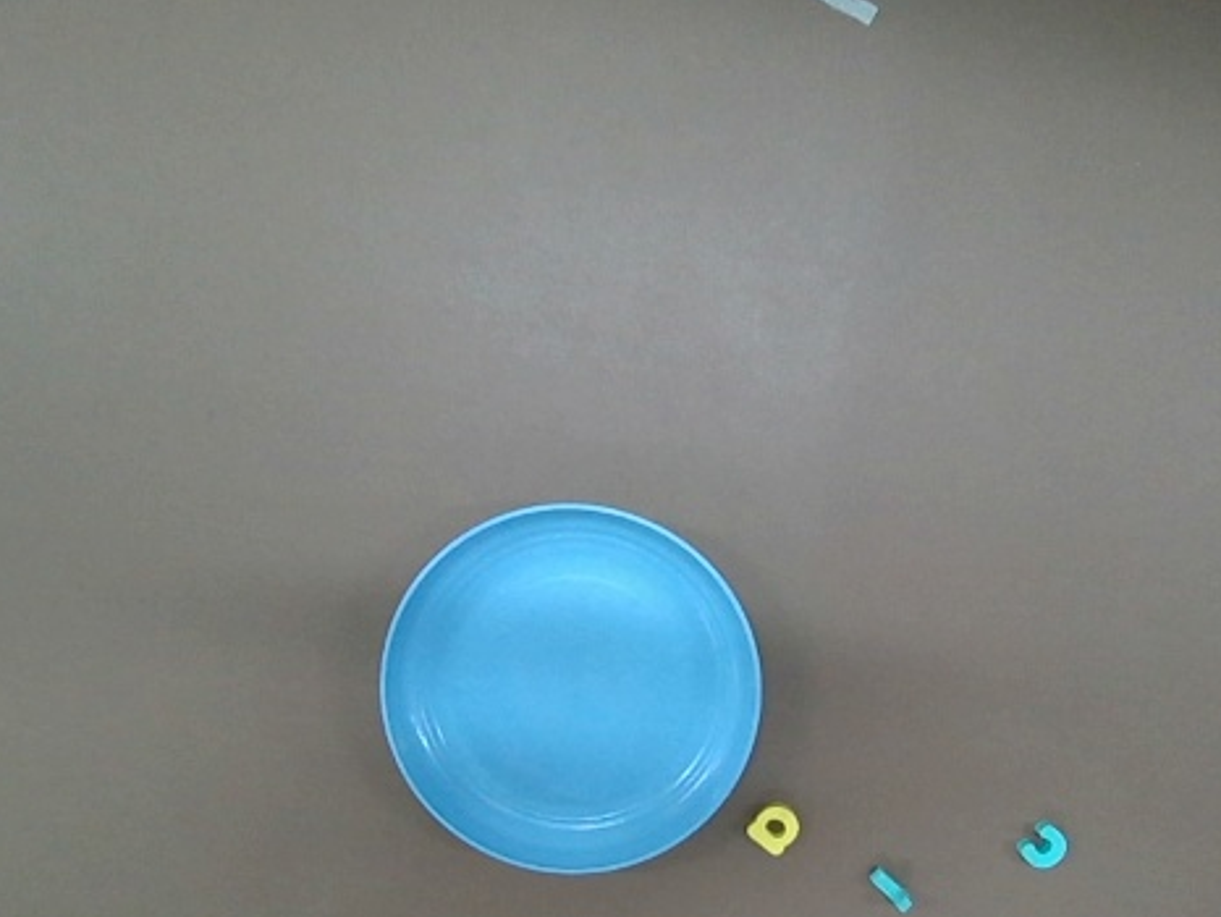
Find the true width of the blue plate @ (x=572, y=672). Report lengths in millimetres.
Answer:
197 mm
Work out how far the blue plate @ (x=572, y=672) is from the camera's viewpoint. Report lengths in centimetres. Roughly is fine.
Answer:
55 cm
